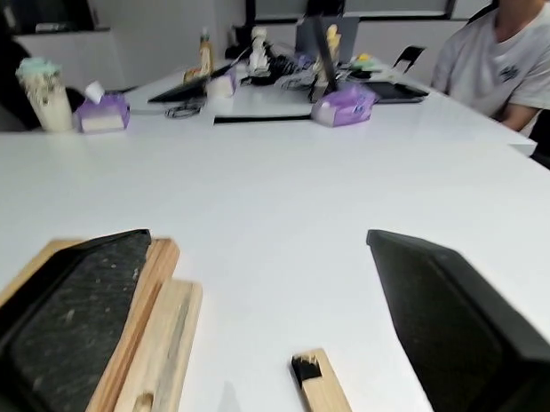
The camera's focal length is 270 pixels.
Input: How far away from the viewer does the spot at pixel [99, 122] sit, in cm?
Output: Depth: 61.0 centimetres.
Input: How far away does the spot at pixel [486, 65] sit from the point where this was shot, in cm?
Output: About 92.6 centimetres.
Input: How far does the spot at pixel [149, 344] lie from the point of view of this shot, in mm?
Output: Approximately 170 millimetres.
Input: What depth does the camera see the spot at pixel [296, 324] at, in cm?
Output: About 19.9 centimetres.
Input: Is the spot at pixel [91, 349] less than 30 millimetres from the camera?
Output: No.
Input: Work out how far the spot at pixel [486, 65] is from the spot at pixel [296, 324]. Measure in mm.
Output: roughly 1139 millimetres
